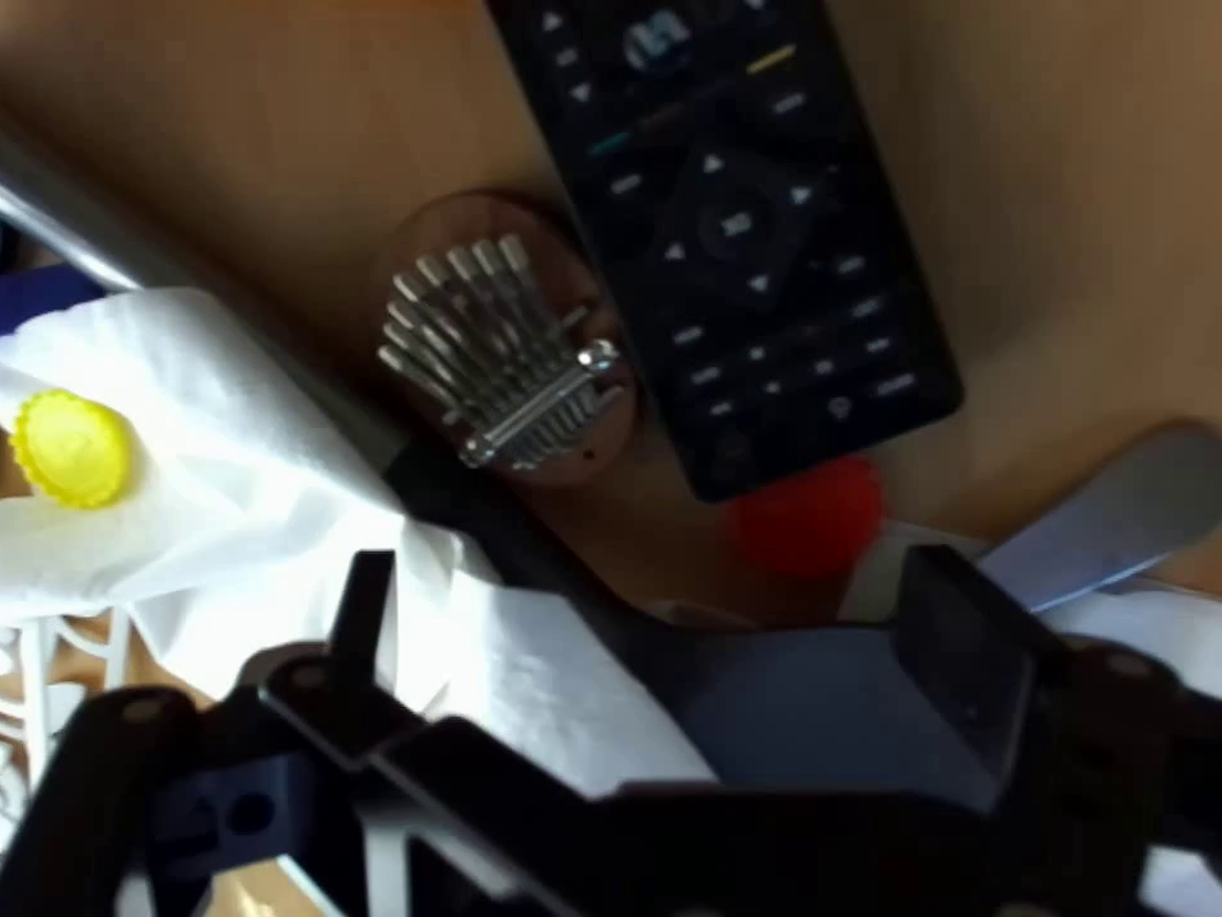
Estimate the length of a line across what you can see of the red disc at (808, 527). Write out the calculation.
Real span ≈ 3.2 cm
Edge pixels: (741, 553), (882, 499)
Span in the image = sqrt((882 - 741)^2 + (553 - 499)^2) = 151 px
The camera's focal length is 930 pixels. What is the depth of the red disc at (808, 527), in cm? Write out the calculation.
Depth = focal length * real span / span in the image = 930 * 3.2 / 151 = 19.7 cm
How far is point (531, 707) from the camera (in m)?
0.182
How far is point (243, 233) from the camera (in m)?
0.227
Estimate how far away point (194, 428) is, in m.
0.203
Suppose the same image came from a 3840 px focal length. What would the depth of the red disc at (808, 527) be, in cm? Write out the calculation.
Depth = focal length * real span / span in the image = 3840 * 3.2 / 151 = 81.4 cm
